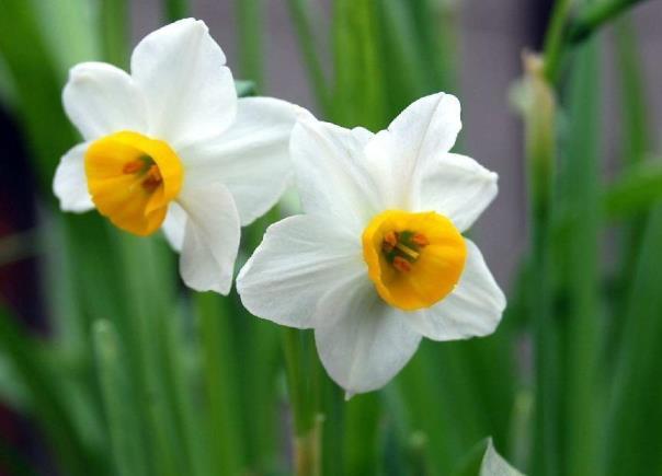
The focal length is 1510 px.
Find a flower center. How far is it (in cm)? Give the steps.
Position in the image: (133, 180)
Opposite edges: (109, 136), (159, 227)
Apparent size = √((159 − 109)² + (227 − 136)²) = 104 px
Real size ≈ 1.3 cm
Distance from the camera = focal length × real size / apparent size = 1510 × 1.3 / 104 = 18.9 cm
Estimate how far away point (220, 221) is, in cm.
18.8
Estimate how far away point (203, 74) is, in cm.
19.0
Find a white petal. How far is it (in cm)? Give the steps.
Position in the image: (249, 155)
Opposite edges: (229, 189), (282, 101)
Apparent size = √((282 − 229)² + (189 − 101)²) = 103 px
Real size ≈ 1.3 cm
Distance from the camera = focal length × real size / apparent size = 1510 × 1.3 / 103 = 19.1 cm
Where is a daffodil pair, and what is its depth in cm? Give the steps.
Position in the image: (244, 167)
Opposite edges: (67, 92), (504, 305)
Apparent size = √((504 − 67)² + (305 − 92)²) = 486 px
Real size ≈ 6.1 cm
Distance from the camera = focal length × real size / apparent size = 1510 × 6.1 / 486 = 19.0 cm
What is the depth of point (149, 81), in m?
0.195
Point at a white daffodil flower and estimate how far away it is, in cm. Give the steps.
Position in the image: (379, 245)
Opposite edges: (333, 379), (436, 94)
Apparent size = √((436 − 333)² + (379 − 94)²) = 303 px
Real size ≈ 3.7 cm
Distance from the camera = focal length × real size / apparent size = 1510 × 3.7 / 303 = 18.4 cm
